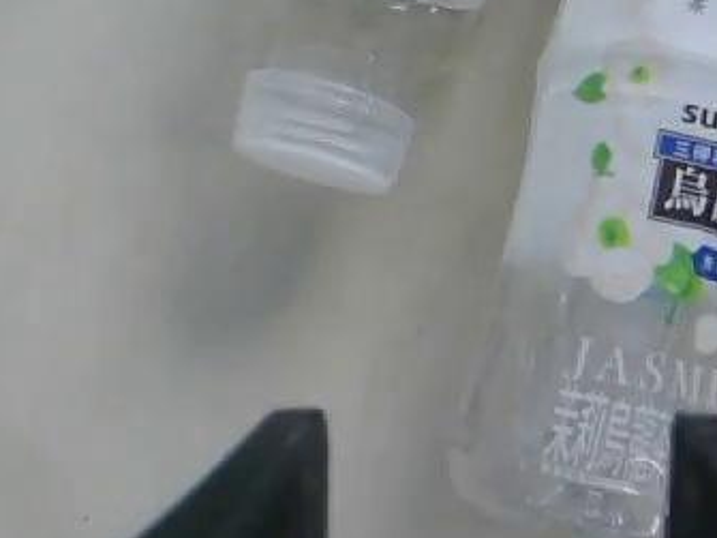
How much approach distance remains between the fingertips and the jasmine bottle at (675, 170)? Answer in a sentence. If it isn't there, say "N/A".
Moving straight along its axis, the tool tip reaches the level of the jasmine bottle at (675, 170) after 11.4 cm.
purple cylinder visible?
no
